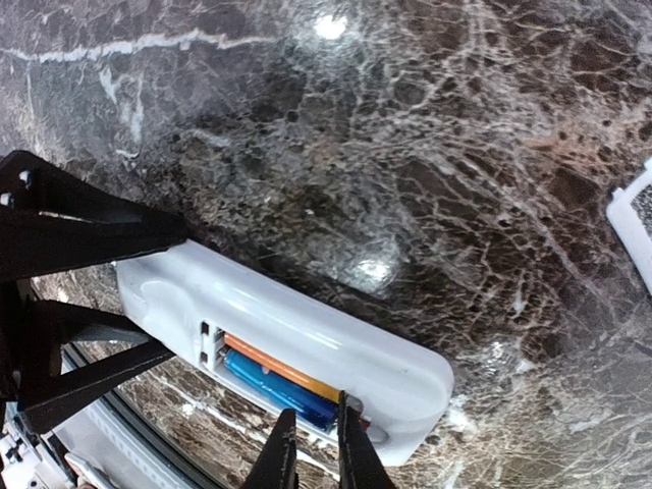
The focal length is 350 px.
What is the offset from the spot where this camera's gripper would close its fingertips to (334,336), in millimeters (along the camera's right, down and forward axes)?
(5, -27, 1)

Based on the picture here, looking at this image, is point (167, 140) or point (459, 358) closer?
point (459, 358)

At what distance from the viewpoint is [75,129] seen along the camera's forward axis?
142 millimetres

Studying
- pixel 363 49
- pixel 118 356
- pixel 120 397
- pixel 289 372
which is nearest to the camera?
pixel 363 49

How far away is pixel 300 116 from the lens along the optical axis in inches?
3.66

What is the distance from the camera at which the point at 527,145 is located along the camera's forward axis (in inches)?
2.78

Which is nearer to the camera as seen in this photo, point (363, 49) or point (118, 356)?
point (363, 49)

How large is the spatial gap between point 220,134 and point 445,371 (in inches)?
3.88

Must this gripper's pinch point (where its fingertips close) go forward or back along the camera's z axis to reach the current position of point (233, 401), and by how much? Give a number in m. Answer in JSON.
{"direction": "forward", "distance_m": 0.057}

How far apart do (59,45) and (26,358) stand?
0.523ft

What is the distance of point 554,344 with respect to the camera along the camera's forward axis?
0.081m

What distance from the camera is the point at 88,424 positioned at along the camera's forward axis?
0.971ft

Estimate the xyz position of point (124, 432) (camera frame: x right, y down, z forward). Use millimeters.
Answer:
(-164, 160, 238)

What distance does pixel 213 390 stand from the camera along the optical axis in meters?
0.154

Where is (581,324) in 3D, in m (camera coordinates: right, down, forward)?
(0.073, 0.022, 0.076)

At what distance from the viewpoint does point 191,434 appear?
7.27 inches

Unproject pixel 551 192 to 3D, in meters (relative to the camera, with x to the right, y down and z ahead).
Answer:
(0.057, -0.013, 0.071)

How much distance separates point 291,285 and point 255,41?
7.8 centimetres

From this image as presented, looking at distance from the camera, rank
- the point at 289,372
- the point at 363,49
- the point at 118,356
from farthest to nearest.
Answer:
the point at 118,356, the point at 289,372, the point at 363,49

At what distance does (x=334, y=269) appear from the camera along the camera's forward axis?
0.341 ft

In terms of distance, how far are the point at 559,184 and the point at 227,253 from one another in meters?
0.105

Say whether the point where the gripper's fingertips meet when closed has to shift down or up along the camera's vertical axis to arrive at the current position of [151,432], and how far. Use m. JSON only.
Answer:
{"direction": "down", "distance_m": 0.088}

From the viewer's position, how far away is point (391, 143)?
85mm

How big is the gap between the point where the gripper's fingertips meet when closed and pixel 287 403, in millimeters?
13

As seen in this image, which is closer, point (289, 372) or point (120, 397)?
point (289, 372)

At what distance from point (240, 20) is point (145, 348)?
12.9 centimetres
